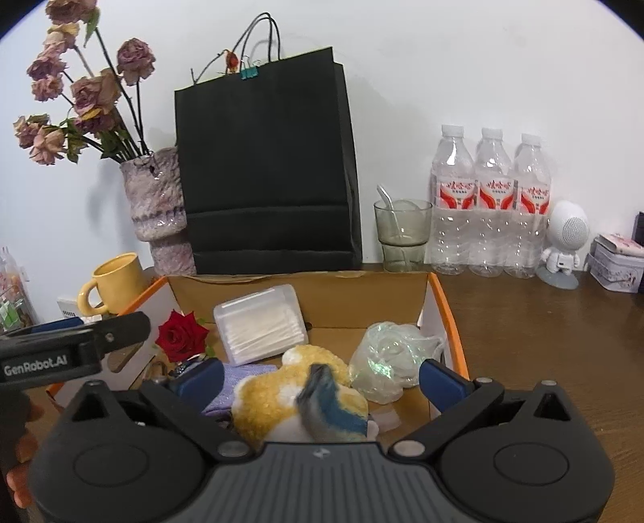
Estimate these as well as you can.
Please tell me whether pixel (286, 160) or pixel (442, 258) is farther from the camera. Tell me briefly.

Looking at pixel (286, 160) and pixel (442, 258), the one further back is pixel (442, 258).

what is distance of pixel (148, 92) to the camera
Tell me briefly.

Pixel (148, 92) is at a depth of 17.0 inches.

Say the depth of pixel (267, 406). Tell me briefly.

Seen from the camera, pixel (267, 406) lies at a depth of 7.2 inches.

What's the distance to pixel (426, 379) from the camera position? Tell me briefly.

The range from the camera to pixel (426, 379) is 4.9 inches.

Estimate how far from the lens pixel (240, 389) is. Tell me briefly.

Measured from the camera, pixel (240, 389) is 7.7 inches away.

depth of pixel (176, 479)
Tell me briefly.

In camera coordinates, pixel (176, 479) has a depth of 1.7 inches.

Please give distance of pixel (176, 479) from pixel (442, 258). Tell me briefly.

The distance from pixel (176, 479) to pixel (442, 258) is 17.7 inches.

